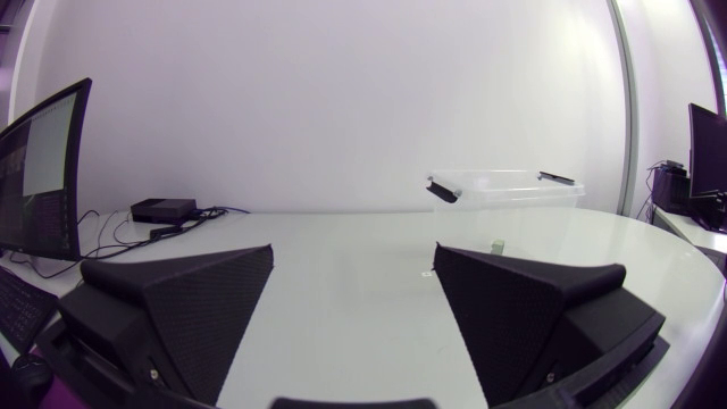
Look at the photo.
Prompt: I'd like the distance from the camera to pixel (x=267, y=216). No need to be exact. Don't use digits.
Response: Seven hundred seventy-eight millimetres

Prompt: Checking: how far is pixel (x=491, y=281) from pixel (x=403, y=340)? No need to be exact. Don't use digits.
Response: Two hundred seventy-six millimetres

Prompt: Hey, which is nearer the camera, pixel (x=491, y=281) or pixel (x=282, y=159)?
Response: Pixel (x=491, y=281)

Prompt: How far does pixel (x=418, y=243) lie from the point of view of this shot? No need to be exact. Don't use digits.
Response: Five hundred seventy-five millimetres

